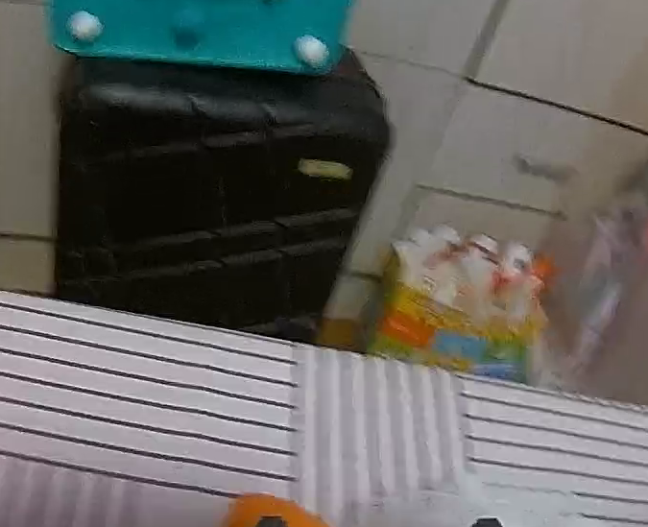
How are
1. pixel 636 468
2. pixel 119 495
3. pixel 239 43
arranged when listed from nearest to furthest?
pixel 119 495 → pixel 636 468 → pixel 239 43

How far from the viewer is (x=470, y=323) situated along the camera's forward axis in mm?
1067

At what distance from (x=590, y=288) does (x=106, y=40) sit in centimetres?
76.7

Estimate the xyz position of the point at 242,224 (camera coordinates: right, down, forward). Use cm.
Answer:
(-8.8, -4.4, 77.8)

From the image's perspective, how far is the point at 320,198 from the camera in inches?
30.68

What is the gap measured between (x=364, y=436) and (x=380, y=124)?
0.535 metres

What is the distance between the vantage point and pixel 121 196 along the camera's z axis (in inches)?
28.59

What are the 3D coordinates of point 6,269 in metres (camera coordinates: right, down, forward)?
(-0.500, -0.004, 1.055)

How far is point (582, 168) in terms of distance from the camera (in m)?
1.065

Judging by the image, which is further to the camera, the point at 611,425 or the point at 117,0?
the point at 117,0

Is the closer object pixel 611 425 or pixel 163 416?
pixel 163 416

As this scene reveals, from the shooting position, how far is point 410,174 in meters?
1.052

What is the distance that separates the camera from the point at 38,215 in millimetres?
1000

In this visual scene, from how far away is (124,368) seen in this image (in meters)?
0.262

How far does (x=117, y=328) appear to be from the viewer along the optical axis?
274mm

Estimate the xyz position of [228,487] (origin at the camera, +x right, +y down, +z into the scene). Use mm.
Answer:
(-33, 76, 237)

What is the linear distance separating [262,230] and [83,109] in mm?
240

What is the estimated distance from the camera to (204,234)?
77.6cm

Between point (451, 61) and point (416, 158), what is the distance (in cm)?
16.3

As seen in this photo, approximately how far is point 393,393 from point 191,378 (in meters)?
0.084

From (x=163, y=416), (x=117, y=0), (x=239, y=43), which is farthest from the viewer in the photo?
(x=239, y=43)

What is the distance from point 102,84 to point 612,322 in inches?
32.41

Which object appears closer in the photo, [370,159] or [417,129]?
[370,159]
